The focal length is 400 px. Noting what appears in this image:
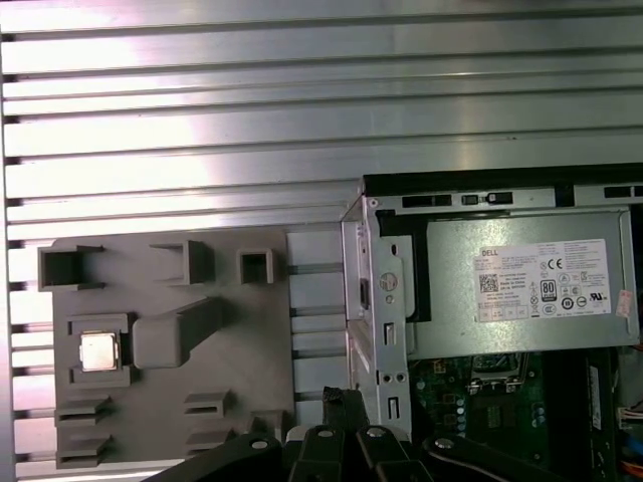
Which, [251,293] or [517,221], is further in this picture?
[251,293]

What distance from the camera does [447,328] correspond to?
0.721ft

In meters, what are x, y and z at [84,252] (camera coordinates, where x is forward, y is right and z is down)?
(0.359, -0.216, 0.006)

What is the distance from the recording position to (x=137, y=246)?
14.59 inches

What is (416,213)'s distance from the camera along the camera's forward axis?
0.212 meters

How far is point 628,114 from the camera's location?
391 mm

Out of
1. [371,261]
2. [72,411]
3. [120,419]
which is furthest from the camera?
[120,419]

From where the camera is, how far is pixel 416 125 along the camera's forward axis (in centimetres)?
38.7

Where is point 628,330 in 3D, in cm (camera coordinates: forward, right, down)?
(22.3, 17.4, 4.8)

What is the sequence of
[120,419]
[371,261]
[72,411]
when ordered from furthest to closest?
[120,419]
[72,411]
[371,261]

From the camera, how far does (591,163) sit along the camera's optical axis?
38.8 cm

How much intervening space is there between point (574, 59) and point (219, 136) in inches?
14.17

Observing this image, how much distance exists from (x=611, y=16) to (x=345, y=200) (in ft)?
1.070

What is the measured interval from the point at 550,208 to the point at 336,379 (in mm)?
243

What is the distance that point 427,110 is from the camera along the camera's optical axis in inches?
15.25

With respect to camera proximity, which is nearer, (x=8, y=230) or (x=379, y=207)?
(x=379, y=207)

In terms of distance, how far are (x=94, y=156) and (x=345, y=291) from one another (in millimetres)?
273

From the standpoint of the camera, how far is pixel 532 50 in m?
0.392

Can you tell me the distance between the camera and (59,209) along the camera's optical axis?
37.6cm

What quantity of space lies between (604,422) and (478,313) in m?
0.221

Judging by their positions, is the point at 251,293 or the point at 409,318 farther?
the point at 251,293

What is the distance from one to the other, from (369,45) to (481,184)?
24.3 cm

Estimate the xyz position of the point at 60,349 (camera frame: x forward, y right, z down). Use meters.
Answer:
(0.362, -0.241, 0.096)
